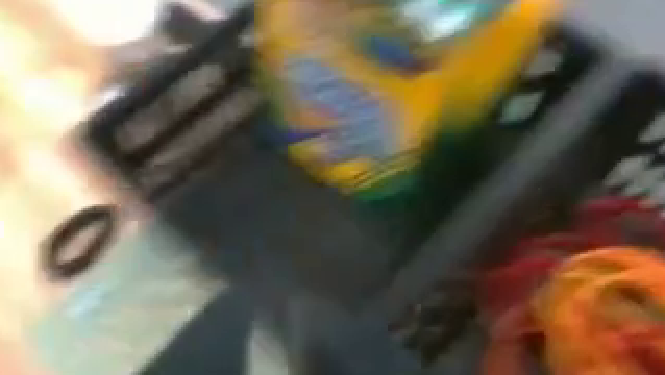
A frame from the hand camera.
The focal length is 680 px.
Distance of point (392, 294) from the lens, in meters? Approx. 0.195 meters.
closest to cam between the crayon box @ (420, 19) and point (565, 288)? The crayon box @ (420, 19).
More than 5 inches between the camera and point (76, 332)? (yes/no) Yes.
